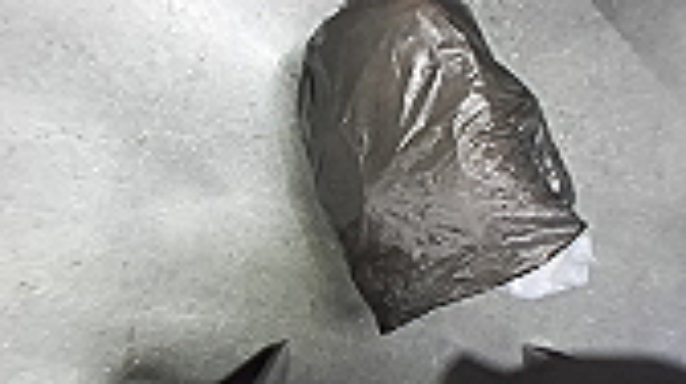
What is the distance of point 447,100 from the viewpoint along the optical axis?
0.313 m

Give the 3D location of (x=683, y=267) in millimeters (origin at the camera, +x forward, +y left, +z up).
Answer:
(915, -843, -186)

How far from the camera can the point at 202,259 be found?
1.413ft

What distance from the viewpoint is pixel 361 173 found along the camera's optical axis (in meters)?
0.343

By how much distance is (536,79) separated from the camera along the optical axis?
2.049ft

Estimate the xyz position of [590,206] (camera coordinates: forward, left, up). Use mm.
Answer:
(735, -490, -28)

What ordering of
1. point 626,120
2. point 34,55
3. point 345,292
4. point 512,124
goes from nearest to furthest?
1. point 512,124
2. point 34,55
3. point 345,292
4. point 626,120

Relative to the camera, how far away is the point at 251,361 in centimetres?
11.0

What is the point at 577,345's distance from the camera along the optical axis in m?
0.777

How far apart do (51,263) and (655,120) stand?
1.069 metres

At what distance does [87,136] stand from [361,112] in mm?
278

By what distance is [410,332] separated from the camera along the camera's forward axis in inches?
22.50

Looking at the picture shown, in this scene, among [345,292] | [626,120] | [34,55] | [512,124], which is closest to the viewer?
[512,124]

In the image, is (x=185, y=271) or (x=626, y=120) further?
(x=626, y=120)

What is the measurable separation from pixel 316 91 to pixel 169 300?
0.285 m

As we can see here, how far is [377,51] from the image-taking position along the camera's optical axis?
332 millimetres

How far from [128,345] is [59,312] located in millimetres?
77

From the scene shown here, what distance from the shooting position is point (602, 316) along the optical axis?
2.627 feet

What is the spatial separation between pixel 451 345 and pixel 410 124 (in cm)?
44.4

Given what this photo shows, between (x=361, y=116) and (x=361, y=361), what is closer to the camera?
(x=361, y=116)

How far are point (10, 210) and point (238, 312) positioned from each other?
9.91 inches

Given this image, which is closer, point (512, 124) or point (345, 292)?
point (512, 124)

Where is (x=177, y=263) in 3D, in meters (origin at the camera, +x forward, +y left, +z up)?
(0.421, 0.188, -0.081)
